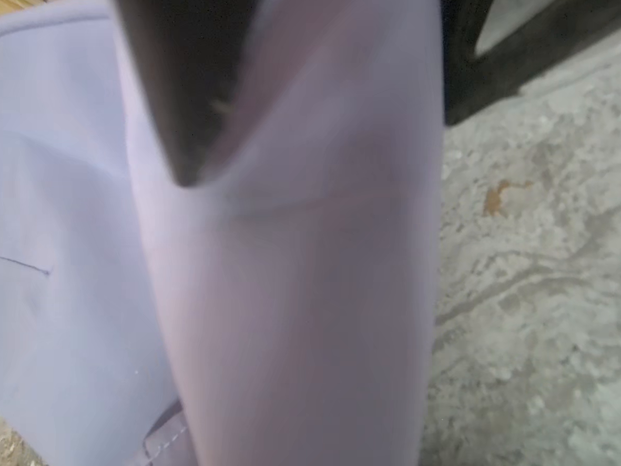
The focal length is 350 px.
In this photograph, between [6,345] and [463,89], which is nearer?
[463,89]

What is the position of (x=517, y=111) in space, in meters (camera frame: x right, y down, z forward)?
(0.050, -0.028, 0.084)

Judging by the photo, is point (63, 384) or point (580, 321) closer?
point (580, 321)

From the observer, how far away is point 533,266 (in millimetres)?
80

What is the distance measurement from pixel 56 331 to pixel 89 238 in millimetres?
38

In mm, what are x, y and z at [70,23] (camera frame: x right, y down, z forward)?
(-91, -75, 135)

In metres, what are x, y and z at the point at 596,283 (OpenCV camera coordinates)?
(0.060, 0.010, 0.073)

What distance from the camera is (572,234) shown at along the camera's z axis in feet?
0.249

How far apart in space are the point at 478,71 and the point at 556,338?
6.2 centimetres

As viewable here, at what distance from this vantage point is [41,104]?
0.480 feet

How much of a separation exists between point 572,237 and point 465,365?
0.037m

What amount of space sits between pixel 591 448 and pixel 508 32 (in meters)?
0.089

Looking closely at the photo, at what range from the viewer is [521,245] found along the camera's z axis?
81 mm

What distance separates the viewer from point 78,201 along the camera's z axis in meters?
0.144

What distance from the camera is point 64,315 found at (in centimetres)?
14.3

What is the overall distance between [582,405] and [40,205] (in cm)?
19.1

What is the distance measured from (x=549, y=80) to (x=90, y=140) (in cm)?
15.4

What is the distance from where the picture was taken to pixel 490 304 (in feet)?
0.277

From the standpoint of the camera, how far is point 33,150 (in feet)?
0.499

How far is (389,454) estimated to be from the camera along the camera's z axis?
7.9 centimetres

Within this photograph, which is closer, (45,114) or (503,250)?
(503,250)
